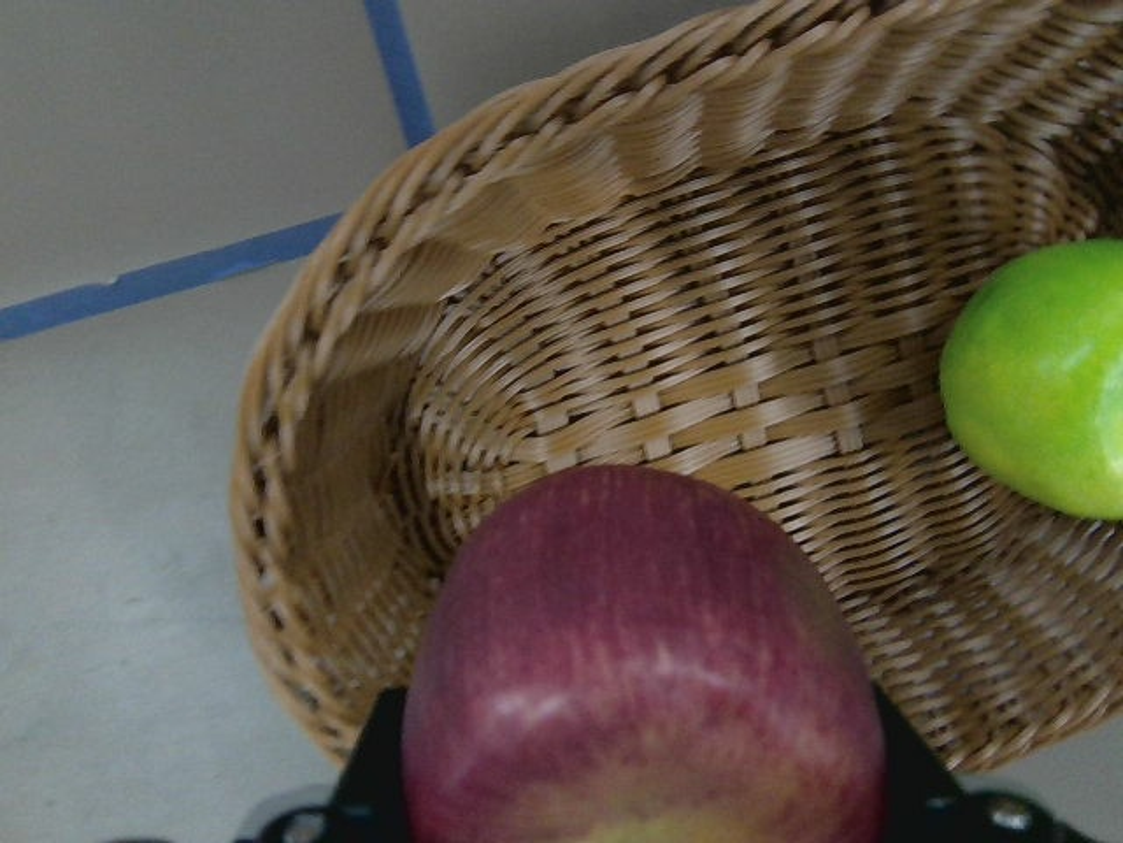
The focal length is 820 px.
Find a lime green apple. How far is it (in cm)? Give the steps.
Pixel: (1030, 364)
Edges: (1031, 252), (1031, 497)
Apparent size = 497 - 252 = 245 px
Physical size ≈ 7.6 cm
Distance from the camera = focal length × physical size / apparent size = 820 × 7.6 / 245 = 25.4 cm
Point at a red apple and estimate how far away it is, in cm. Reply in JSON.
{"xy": [641, 668], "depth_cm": 12.3}
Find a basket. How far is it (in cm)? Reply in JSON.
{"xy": [695, 253], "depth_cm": 26.8}
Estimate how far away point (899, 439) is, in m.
0.290
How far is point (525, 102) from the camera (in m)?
0.194
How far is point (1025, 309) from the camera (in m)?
0.239
